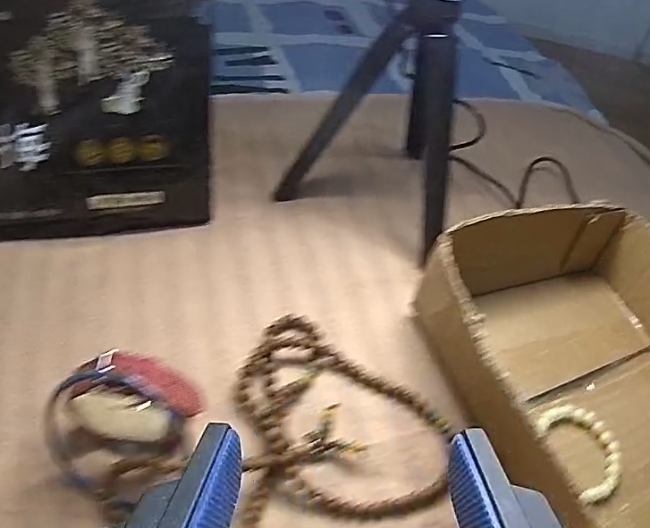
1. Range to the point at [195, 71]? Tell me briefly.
About 30.7 cm.
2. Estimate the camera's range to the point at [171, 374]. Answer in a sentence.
It's about 23.3 cm away.
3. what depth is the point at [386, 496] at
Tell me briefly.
25.1 cm.
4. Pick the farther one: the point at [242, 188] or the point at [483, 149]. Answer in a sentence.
That's the point at [483, 149].
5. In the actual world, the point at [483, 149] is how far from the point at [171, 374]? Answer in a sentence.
I get 36.1 cm.
